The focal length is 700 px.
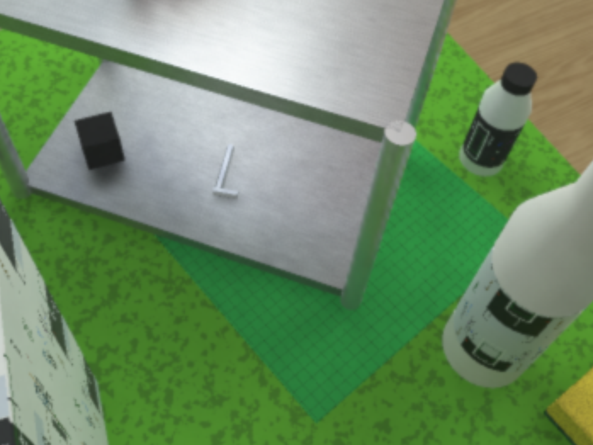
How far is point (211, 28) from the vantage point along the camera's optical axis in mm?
469

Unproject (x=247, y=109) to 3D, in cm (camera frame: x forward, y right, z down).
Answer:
(73.0, -5.2, -12.0)

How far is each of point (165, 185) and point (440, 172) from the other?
0.28 metres

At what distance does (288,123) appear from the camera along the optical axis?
2.376ft

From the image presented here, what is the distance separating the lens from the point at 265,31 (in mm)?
471

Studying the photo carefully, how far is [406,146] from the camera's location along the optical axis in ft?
1.41

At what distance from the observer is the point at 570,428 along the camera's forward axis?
0.57 meters

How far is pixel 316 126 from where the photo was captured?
2.376 ft

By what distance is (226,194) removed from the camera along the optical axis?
0.67 meters

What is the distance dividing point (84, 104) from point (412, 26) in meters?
0.39

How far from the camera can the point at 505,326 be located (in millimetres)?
512

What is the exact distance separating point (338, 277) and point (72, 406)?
278 mm

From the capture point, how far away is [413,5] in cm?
49.4

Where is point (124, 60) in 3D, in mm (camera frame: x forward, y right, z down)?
(462, -115, -109)

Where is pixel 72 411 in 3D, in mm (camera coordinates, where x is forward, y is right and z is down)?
(421, -134, 113)
